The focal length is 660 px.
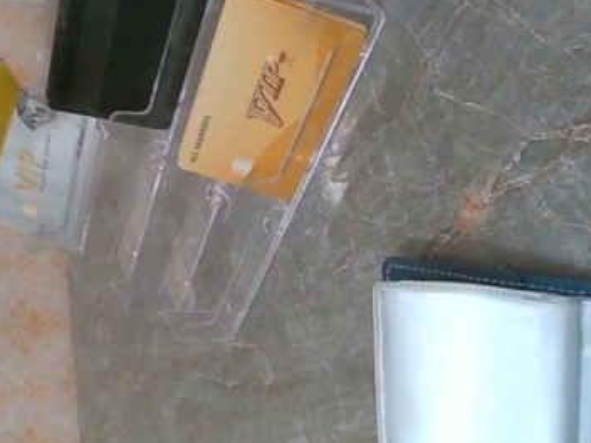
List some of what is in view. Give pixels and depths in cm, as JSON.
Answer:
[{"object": "pale card", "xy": [42, 187], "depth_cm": 34.2}]

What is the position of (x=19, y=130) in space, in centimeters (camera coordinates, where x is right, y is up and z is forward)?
(-13.9, 4.6, 32.3)

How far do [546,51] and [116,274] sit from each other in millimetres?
413

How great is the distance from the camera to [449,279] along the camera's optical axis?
8.95 inches

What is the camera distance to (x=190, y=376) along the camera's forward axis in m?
0.414

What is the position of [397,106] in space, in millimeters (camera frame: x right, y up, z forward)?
(37, 42, 246)

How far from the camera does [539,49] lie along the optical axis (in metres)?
0.195

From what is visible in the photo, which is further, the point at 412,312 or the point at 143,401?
the point at 143,401

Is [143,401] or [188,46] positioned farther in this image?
[143,401]

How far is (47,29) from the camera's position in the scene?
283mm

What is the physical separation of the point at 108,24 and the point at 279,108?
0.257ft

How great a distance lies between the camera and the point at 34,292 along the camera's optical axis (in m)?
0.715

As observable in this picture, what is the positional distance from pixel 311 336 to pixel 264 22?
13.9cm

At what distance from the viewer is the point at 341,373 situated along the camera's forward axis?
0.281m

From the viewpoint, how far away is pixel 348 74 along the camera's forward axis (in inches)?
10.41

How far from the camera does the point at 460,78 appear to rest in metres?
0.220

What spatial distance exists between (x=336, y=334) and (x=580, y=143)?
0.135 m
